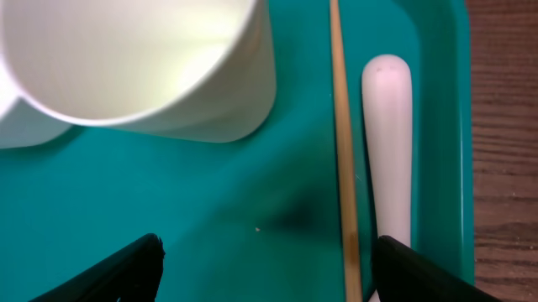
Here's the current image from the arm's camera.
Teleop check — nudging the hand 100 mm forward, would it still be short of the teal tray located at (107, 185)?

No

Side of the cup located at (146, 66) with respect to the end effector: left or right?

Going by the photo, left.

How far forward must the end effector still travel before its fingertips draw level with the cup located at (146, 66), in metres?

0.055 m more.

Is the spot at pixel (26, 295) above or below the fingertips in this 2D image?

In the 2D image, the spot at pixel (26, 295) is below the fingertips.

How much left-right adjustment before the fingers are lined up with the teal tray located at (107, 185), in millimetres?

Close to 94 mm to the left.

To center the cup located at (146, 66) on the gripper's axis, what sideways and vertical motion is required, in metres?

You'd move 0.054 m to the left and 0.054 m up.

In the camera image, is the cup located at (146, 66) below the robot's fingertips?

No.

